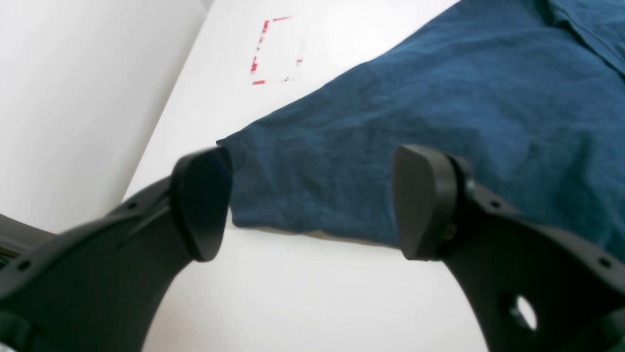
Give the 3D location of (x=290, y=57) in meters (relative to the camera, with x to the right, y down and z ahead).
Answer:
(-0.033, -0.184, 0.420)

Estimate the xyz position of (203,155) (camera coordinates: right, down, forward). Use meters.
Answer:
(-0.035, -0.007, 0.088)

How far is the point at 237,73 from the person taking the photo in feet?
1.45

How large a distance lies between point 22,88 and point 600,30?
0.78 meters

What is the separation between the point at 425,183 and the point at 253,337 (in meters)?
0.24

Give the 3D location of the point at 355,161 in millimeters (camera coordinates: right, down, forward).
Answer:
(46, -16, 283)

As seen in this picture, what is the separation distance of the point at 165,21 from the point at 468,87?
2.285ft

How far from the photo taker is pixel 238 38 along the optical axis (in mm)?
497

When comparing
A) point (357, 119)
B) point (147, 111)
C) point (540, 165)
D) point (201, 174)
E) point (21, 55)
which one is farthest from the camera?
point (147, 111)

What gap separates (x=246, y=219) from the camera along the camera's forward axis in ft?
1.00

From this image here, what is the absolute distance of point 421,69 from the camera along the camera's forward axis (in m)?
0.31

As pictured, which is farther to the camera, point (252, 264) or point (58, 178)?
point (58, 178)

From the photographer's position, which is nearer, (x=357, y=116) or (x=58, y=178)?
(x=357, y=116)

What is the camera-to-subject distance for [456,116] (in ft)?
0.89

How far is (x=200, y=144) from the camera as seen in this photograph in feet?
1.26

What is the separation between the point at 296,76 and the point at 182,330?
0.34 meters

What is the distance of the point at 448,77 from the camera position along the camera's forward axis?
297 millimetres

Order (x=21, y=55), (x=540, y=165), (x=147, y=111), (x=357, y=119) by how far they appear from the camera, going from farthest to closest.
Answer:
(x=147, y=111), (x=21, y=55), (x=357, y=119), (x=540, y=165)

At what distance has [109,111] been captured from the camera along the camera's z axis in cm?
54.6

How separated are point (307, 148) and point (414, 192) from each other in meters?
0.23

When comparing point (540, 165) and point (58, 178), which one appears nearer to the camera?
point (540, 165)

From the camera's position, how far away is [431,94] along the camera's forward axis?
11.50 inches

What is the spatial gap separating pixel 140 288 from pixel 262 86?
1.241 feet
